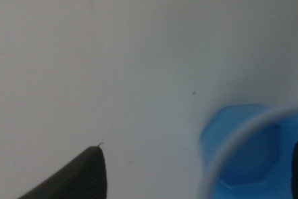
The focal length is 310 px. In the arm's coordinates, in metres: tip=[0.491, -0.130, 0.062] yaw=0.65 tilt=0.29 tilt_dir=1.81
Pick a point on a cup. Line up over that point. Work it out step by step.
Cup: pixel (243, 138)
Where the gripper would land: (185, 128)
Gap right in the picture: about 0.032 m
Gap up in the picture: about -0.006 m
Picture right, in the arm's axes = (cos(yaw), sin(yaw)) = (cos(0.65), sin(0.65)) = (0.796, 0.605)
Picture up, in the arm's axes = (-sin(yaw), cos(yaw)) = (-0.605, 0.796)
Move = gap right * picture right + gap up * picture up = 0.032 * (0.796, 0.605) + (-0.006) * (-0.605, 0.796) = (0.029, 0.015) m
New position = tip + move = (0.491, -0.130) + (0.029, 0.015) = (0.520, -0.115) m
Length of the move = sqrt(0.029^2 + 0.015^2) = 0.033 m
Lined up already (within 0.02 m)? 0.033 >= 0.02, so no
